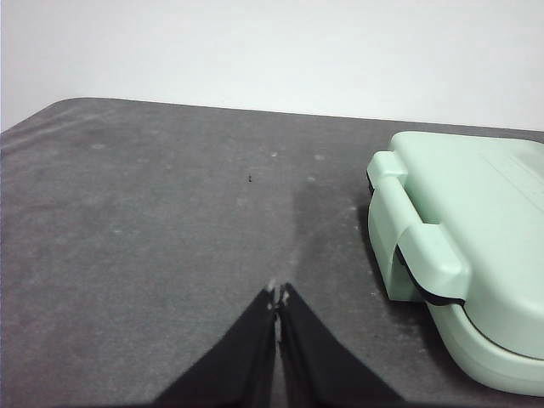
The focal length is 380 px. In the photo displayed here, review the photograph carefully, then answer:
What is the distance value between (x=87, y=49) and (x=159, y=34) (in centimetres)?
12.4

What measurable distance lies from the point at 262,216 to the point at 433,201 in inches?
6.85

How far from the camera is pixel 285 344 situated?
0.100m

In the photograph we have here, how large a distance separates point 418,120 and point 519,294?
579mm

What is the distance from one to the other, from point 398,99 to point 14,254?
618mm

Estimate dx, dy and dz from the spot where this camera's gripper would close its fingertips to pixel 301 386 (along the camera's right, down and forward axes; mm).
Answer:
(4, 7, -45)

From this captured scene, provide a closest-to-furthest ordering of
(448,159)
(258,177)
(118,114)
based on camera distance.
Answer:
(448,159)
(258,177)
(118,114)

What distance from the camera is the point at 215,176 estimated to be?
0.465 metres

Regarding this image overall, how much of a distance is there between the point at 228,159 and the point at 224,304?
0.260m

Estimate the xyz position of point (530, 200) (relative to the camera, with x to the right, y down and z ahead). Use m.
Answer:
(0.181, -0.003, 0.279)

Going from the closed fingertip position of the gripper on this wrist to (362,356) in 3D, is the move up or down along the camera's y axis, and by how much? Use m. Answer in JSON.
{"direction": "down", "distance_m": 0.072}

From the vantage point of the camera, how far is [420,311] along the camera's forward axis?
0.982 ft

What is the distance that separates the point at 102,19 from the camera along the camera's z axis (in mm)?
617

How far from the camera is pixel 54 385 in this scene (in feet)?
0.739

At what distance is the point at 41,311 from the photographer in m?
0.270

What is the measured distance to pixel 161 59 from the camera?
651 mm

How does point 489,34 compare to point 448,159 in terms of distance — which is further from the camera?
point 489,34

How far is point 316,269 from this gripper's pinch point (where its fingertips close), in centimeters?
21.3

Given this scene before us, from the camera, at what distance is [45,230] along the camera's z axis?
0.347 meters

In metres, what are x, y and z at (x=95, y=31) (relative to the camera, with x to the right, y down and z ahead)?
(-0.295, -0.279, 0.626)

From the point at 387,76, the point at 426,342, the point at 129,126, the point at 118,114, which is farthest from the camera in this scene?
the point at 387,76

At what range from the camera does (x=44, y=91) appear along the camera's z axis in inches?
26.38

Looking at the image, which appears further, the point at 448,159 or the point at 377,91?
the point at 377,91

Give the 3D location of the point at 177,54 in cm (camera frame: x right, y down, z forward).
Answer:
(-16.9, -25.0, 64.7)

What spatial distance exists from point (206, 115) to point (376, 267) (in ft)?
1.422

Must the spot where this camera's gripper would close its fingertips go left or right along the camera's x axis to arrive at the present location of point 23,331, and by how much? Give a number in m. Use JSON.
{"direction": "left", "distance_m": 0.169}

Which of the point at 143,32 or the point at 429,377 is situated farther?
the point at 143,32
